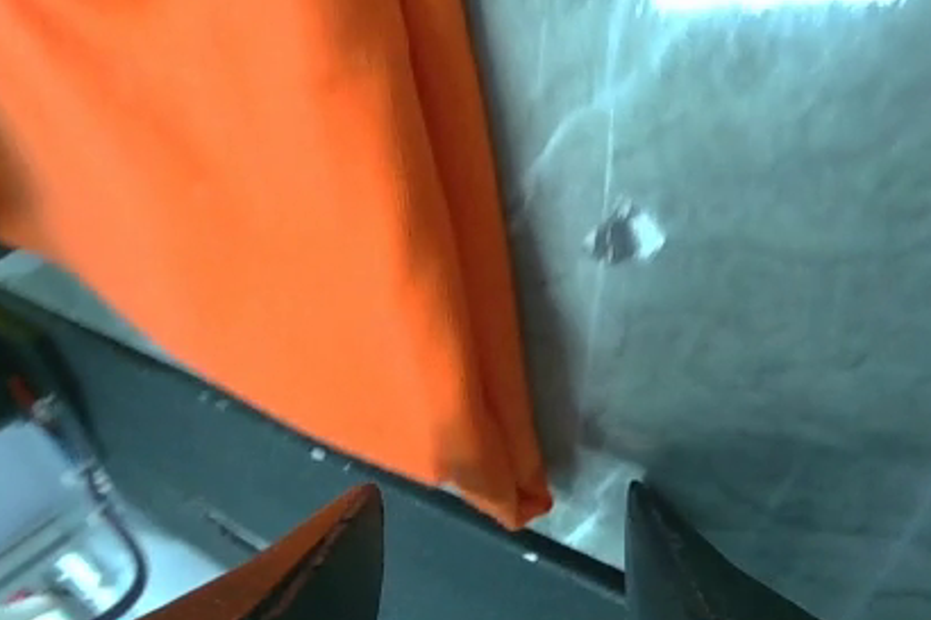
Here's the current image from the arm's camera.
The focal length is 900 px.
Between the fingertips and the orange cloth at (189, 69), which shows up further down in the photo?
the fingertips
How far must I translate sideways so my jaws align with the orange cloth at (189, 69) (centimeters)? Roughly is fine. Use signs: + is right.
-5
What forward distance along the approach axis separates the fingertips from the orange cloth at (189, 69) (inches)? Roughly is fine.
2
